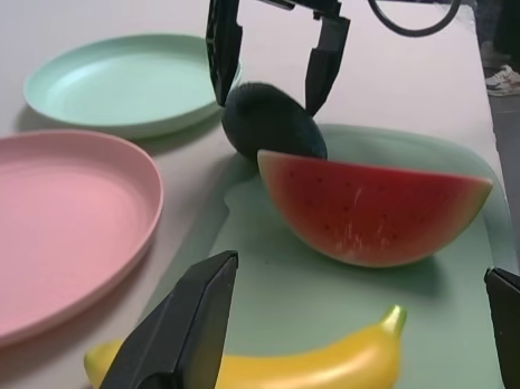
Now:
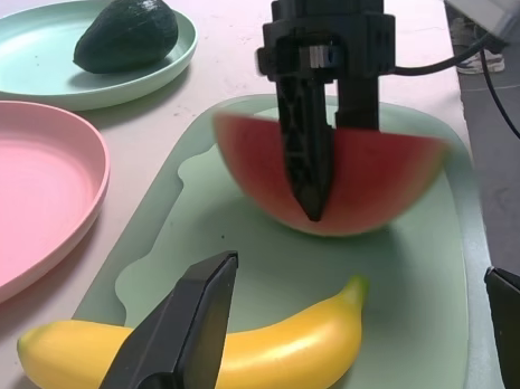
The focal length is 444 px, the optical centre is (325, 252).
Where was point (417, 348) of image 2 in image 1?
[453, 377]
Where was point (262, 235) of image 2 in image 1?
[303, 262]
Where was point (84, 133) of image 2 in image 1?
[139, 161]
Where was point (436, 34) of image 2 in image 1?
[470, 66]
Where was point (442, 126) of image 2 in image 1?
[472, 156]
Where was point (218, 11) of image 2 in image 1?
[260, 43]
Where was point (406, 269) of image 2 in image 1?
[442, 299]
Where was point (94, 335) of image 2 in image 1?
hidden
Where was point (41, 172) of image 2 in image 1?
[100, 197]
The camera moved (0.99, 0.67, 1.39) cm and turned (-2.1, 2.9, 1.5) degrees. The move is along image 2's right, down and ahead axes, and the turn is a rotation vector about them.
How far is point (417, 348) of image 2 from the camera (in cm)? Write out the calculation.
Match in image 1: (453, 377)
Lens distortion: small
With the camera's turn undone = (453, 377) rotated by (2.1, -2.9, -1.5) degrees = (431, 355)
Parallax in x = 431 - 417 = 14 px
Pixels from centre = 431 - 325 = 106 px
Depth = (focal length · move right - pixels from centre · move ahead) / parallax = (444 · 0.99 - 106 · 1.39) / 14 = (439.56 - 147.34) / 14 = 292.22 / 14 = 20.9 cm
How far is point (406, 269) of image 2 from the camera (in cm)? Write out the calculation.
Match in image 1: (442, 299)
Lens distortion: small
With the camera's turn undone = (442, 299) rotated by (2.1, -2.9, -1.5) degrees = (419, 279)
Parallax in x = 419 - 406 = 13 px
Pixels from centre = 419 - 325 = 94 px
Depth = (focal length · move right - pixels from centre · move ahead) / parallax = (444 · 0.99 - 94 · 1.39) / 13 = (439.56 - 130.66) / 13 = 308.9 / 13 = 23.8 cm
